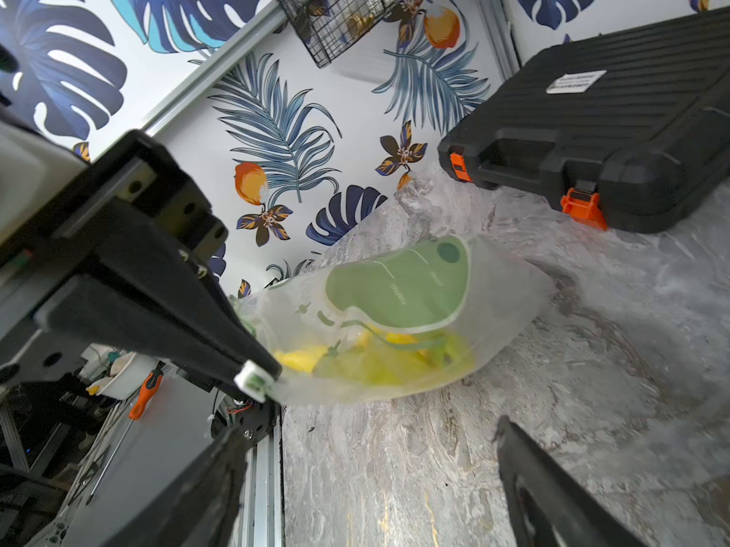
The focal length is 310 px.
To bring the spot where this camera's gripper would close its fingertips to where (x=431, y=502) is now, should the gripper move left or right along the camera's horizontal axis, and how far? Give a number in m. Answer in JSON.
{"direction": "right", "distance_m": 0.055}

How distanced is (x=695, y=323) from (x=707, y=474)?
106 millimetres

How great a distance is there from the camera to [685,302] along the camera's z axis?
0.250 m

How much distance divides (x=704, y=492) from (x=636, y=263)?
0.183 meters

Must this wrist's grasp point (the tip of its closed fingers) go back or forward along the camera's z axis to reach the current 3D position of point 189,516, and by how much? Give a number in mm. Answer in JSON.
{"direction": "back", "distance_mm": 26}

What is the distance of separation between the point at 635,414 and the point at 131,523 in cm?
30.2

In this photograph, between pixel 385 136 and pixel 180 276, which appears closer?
pixel 180 276

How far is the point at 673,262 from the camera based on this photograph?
10.81 inches

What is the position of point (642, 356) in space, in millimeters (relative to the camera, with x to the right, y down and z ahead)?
(227, 63, 245)

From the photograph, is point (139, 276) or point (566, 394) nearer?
point (139, 276)

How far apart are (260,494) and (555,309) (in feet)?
1.319

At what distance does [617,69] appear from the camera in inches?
14.83

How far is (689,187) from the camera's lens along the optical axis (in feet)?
0.892

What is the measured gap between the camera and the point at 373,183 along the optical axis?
769mm

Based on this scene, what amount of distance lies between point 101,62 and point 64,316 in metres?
0.676

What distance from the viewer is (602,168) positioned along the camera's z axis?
0.293 metres

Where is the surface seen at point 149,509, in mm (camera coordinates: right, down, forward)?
(-45, 46, 66)

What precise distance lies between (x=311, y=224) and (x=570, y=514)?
755mm

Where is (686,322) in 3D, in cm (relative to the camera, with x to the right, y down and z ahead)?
(26.2, 3.7, 24.2)

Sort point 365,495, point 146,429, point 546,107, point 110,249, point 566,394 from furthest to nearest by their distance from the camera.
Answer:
1. point 146,429
2. point 546,107
3. point 365,495
4. point 566,394
5. point 110,249

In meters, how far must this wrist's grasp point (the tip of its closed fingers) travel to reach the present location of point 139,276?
0.107

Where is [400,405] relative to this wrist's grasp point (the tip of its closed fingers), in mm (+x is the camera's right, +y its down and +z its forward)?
(37, 90, 252)

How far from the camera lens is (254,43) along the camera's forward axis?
1.918 feet

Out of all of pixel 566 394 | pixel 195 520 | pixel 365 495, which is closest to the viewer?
pixel 195 520

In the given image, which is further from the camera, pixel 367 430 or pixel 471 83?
pixel 471 83

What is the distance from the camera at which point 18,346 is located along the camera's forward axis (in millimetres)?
112

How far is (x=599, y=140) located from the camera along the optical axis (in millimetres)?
317
